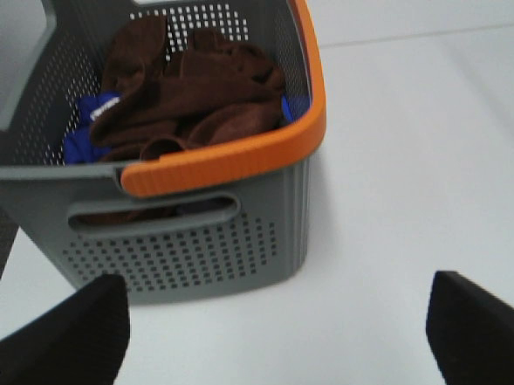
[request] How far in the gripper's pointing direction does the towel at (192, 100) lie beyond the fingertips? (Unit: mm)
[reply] ~341 mm.
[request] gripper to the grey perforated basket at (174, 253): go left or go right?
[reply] Left.
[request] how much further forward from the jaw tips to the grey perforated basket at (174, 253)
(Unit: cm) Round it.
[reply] ~21 cm.
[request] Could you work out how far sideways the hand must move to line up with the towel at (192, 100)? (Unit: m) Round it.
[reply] Left by 0.08 m.
